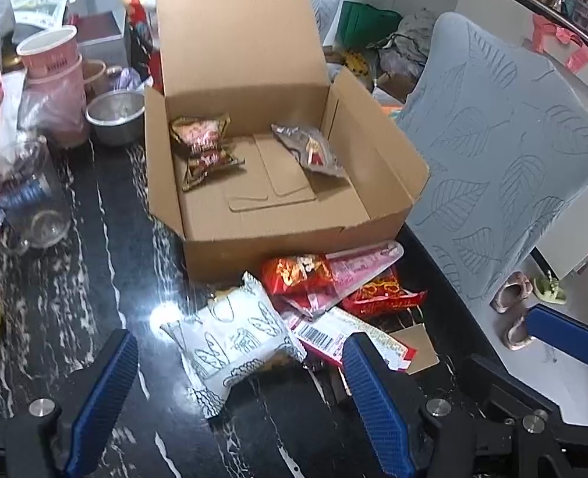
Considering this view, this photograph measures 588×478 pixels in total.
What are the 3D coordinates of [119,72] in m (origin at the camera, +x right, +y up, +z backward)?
(-0.272, 0.273, -0.481)

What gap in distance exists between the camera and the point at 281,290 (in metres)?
0.299

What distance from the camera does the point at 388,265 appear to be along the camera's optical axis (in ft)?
1.196

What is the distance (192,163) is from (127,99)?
7.22 inches

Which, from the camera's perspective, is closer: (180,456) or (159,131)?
(180,456)

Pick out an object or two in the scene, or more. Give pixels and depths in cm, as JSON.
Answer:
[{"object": "cardboard box", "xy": [285, 243], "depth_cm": 31.8}]

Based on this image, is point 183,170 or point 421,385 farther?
point 183,170

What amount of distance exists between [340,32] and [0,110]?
2138 mm

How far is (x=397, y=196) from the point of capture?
0.379m

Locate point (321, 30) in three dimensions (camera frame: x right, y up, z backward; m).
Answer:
(0.064, 0.380, -0.578)

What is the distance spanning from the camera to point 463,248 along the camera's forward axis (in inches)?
25.88

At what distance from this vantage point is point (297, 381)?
0.315 m

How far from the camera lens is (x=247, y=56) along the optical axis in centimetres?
42.8

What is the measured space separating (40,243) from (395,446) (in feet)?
1.378

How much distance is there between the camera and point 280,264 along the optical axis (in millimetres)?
313

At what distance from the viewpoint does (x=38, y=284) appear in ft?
1.044

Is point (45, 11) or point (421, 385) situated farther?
point (45, 11)

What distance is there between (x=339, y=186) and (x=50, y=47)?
1.360ft
